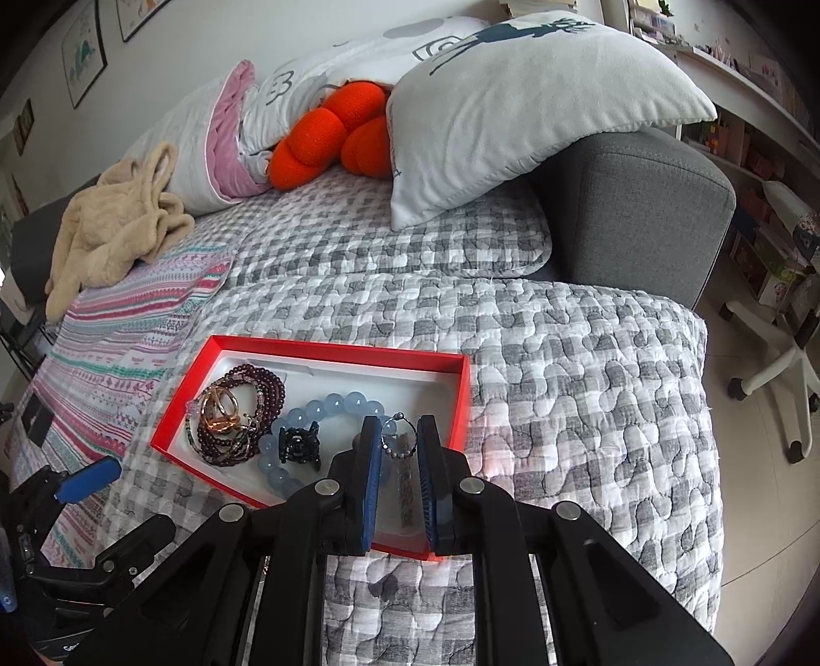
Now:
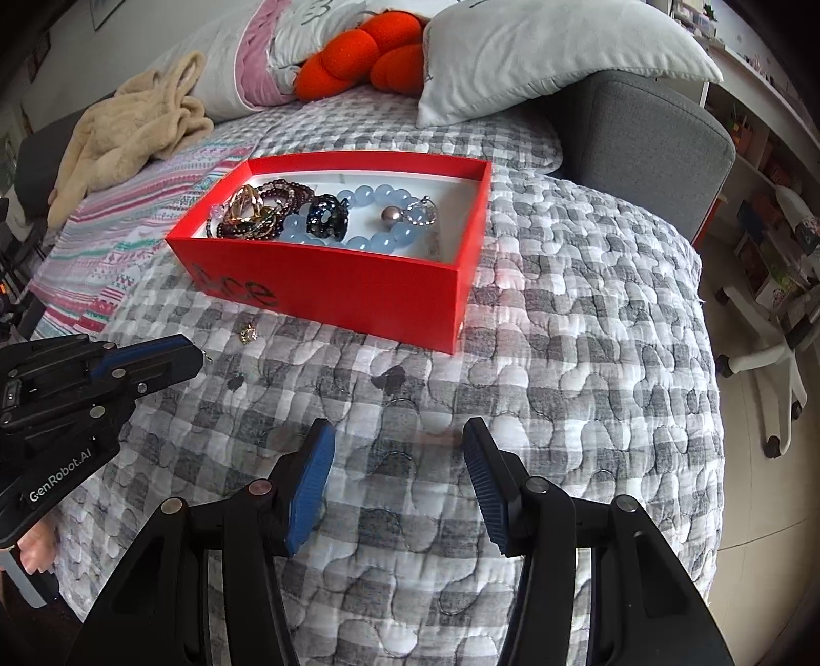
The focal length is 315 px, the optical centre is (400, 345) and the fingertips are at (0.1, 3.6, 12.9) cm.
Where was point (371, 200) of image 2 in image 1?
[341, 410]
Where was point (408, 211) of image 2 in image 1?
[382, 439]
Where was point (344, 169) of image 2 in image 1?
[312, 360]
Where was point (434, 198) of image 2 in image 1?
[410, 404]
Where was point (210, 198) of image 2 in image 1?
[185, 392]
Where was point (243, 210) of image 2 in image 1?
[218, 412]
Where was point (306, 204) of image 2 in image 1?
[276, 422]
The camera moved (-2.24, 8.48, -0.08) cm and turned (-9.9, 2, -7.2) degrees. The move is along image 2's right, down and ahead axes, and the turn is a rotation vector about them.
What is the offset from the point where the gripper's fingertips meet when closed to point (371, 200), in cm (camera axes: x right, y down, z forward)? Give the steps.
In image 1: (341, 410)
Lens distortion: too large to triangulate
Depth by eye ~ 16.3 cm
Right of the camera ~ -1.6 cm
Down from the camera ~ -8.2 cm
Offset = (right, down, depth) - fingertips = (-1.6, -8.2, 16.3) - (0.1, 3.6, 12.9) = (-1.7, -11.8, 3.4) cm
Would closing now pinch that exact spot? no
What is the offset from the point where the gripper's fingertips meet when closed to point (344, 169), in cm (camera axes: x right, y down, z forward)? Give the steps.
In image 1: (312, 360)
Lens distortion: too large to triangulate
Depth by eye ~ 18.1 cm
Right of the camera ~ -3.7 cm
Down from the camera ~ -11.5 cm
Offset = (right, down, depth) - fingertips = (-3.7, -11.5, 18.1) - (0.1, 3.6, 12.9) = (-3.8, -15.1, 5.2) cm
Would closing now pinch that exact spot? no
